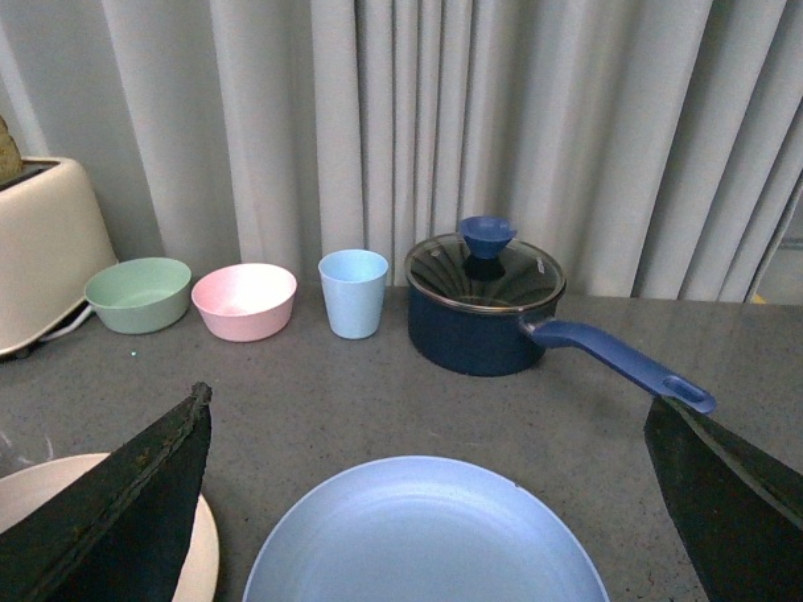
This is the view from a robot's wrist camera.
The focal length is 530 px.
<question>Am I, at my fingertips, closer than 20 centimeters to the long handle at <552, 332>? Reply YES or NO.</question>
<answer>NO</answer>
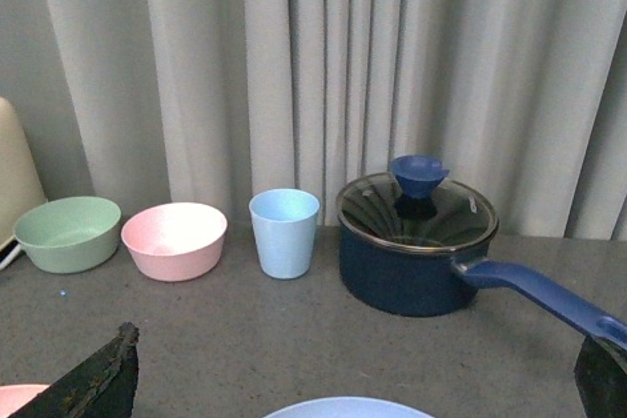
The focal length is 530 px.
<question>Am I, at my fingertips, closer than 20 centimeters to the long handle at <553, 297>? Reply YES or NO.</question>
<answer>NO</answer>
